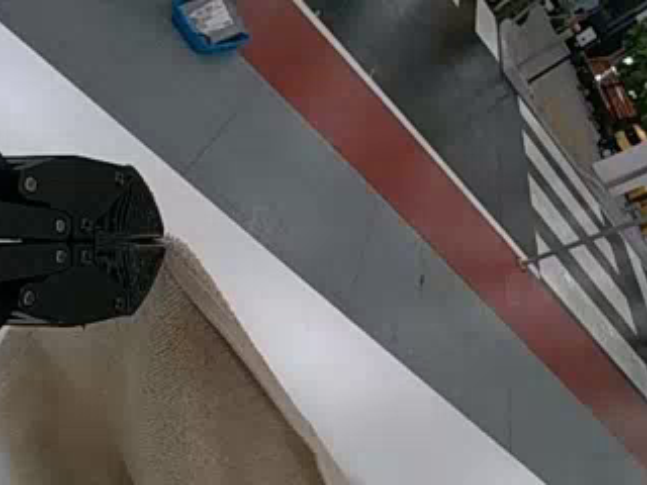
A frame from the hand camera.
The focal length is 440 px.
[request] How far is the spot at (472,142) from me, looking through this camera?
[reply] around 386 cm
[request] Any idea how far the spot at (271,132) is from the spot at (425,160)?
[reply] around 141 cm
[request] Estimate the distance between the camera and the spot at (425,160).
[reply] around 302 cm
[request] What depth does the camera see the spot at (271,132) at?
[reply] around 195 cm
